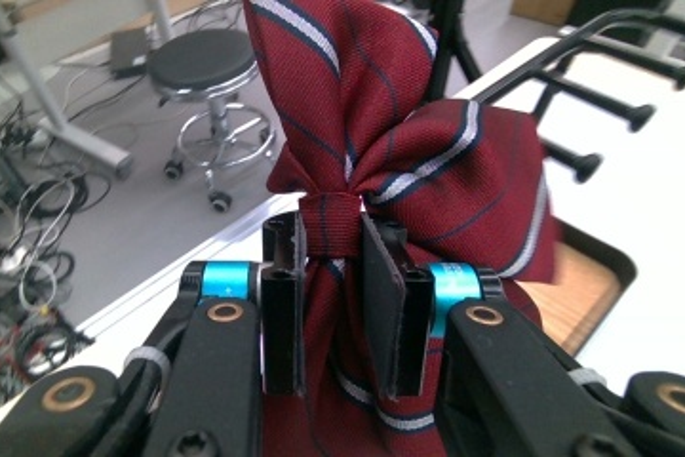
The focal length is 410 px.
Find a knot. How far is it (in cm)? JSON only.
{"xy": [328, 210], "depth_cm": 9.4}
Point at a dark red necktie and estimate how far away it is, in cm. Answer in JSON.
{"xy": [438, 162], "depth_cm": 9.8}
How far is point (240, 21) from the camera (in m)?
2.23
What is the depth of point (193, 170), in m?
1.45
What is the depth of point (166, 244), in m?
1.25
